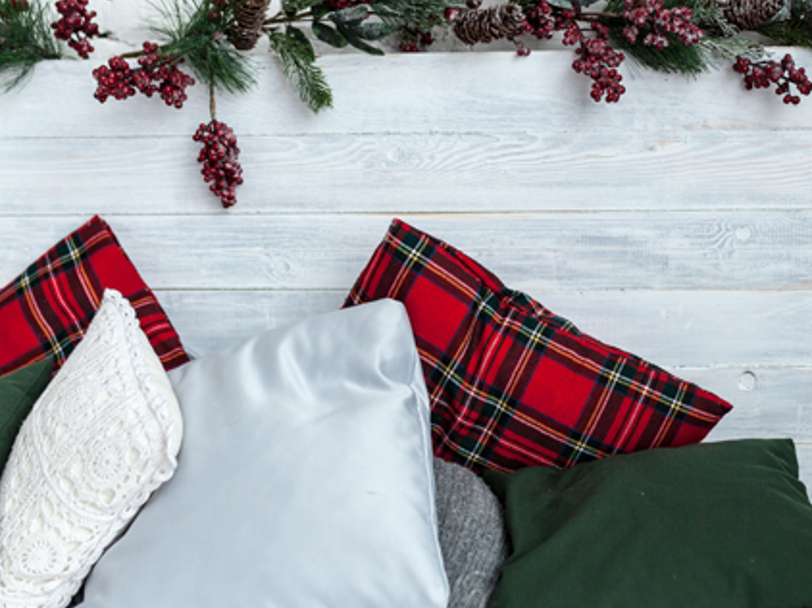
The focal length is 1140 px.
(1) How much farther than the white textured pillow seen at 66,487 is the spot at 805,245 from the camera? (Unit: feet)
Solution: 1.0 ft
(2) Please determine whether the wooden plank seen at 795,403 is closer to the camera than the light gray pillow seen at 278,505.
Solution: no
(3) The tartan cushion seen at 524,370 vs the dark green pillow seen at 664,555, which is nearer the lens?
Solution: the dark green pillow
